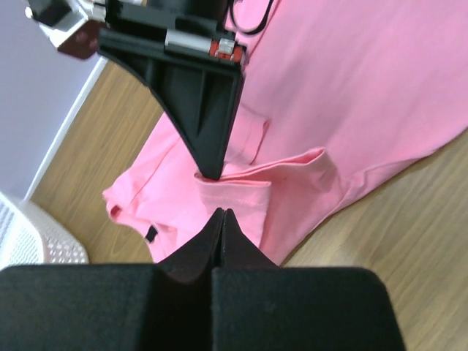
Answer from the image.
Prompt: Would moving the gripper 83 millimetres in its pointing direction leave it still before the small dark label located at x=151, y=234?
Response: yes

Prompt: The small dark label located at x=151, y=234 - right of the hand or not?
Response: no

